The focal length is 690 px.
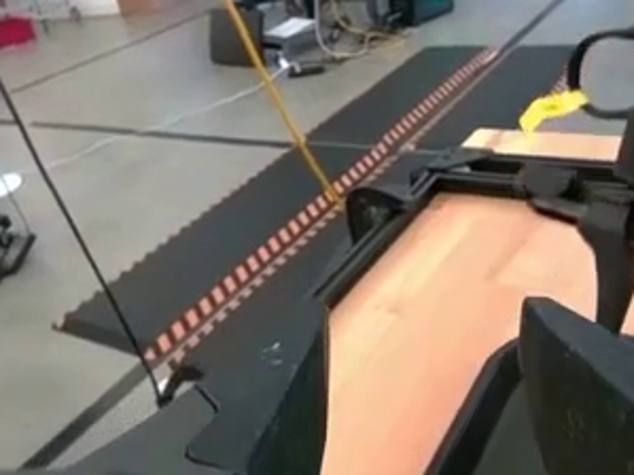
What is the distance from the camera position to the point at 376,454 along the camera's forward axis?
1.547 feet

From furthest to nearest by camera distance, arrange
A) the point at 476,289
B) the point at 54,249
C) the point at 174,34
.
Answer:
the point at 174,34
the point at 54,249
the point at 476,289

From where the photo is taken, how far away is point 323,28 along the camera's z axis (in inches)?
171.15

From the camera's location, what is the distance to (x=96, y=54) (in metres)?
5.240

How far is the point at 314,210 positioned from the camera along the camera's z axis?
2.482m

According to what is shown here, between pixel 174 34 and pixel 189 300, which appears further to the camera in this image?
pixel 174 34

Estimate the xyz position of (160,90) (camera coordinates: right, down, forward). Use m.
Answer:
(-0.938, -0.890, 4.184)

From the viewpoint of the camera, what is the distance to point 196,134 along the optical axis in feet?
11.220

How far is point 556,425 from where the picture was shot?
0.291 ft

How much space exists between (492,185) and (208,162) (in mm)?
2456

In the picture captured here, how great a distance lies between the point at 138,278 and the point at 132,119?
5.672ft

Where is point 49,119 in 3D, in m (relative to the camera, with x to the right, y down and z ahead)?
(-1.554, -0.691, 4.095)

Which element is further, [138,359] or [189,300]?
[189,300]

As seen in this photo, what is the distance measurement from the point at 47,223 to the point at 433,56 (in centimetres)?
217.2

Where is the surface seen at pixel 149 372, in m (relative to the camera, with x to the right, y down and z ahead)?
(-0.436, 0.352, 1.845)

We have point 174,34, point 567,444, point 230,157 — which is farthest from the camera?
point 174,34

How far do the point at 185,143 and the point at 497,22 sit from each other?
80.72 inches

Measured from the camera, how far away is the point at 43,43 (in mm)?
5712

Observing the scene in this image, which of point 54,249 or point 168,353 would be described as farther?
point 54,249

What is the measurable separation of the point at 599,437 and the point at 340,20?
4.463 m

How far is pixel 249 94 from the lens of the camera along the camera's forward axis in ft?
12.438

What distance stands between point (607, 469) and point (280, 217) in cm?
242.0

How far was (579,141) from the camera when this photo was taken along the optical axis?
79.8cm
